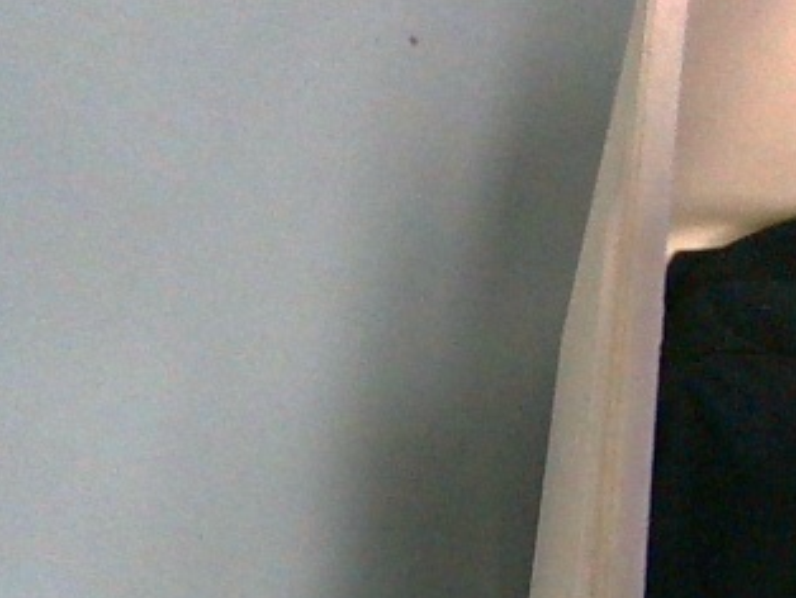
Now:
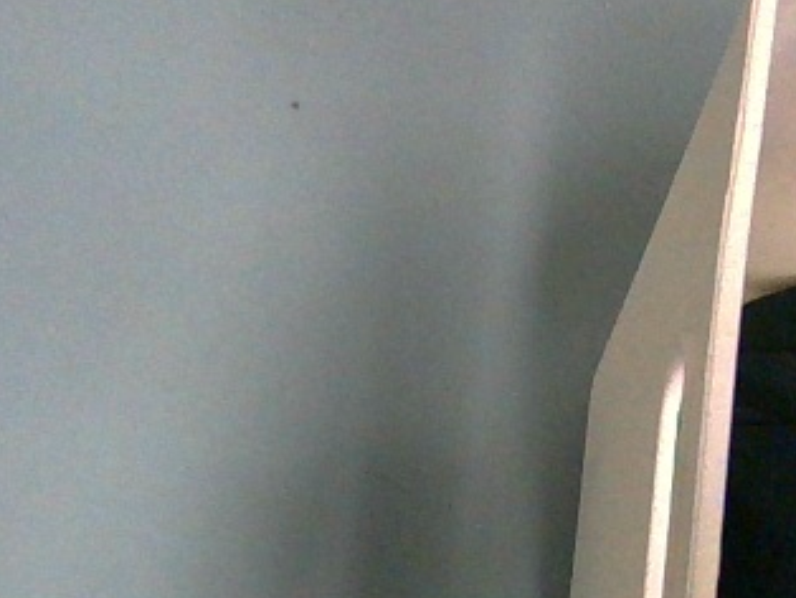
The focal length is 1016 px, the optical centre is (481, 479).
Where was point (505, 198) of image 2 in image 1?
[477, 125]
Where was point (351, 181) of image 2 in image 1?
[308, 102]
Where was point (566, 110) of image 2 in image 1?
[546, 31]
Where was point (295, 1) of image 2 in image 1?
out of view
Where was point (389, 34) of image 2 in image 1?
out of view
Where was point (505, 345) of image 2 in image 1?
[472, 284]
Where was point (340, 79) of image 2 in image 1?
out of view
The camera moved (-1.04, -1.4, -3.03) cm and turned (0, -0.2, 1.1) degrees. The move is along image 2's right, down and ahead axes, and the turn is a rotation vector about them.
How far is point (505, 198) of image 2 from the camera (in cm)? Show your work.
Match in image 1: (477, 125)
Lens distortion: small
With the camera's turn undone = (477, 125) rotated by (0, 0.2, -1.1) degrees = (474, 125)
Parallax in y = 125 - 198 = -73 px
Pixels from centre = 125 - 479 = -354 px
Depth = (focal length × move down - pixels from centre × move ahead) / parallax = (1016 × (-1.4) - (-354) × (-3.03)) / (-73) = (-1422.4 - 1072.62) / (-73) = -2495.02 / (-73) = 34.2 cm
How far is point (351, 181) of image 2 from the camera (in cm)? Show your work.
Match in image 1: (308, 102)
Lens distortion: small
With the camera's turn undone = (308, 102) rotated by (0, 0.2, -1.1) degrees = (304, 106)
Parallax in y = 106 - 181 = -75 px
Pixels from centre = 106 - 479 = -373 px
Depth = (focal length × move down - pixels from centre × move ahead) / parallax = (1016 × (-1.4) - (-373) × (-3.03)) / (-75) = (-1422.4 - 1130.19) / (-75) = -2552.59 / (-75) = 34.0 cm
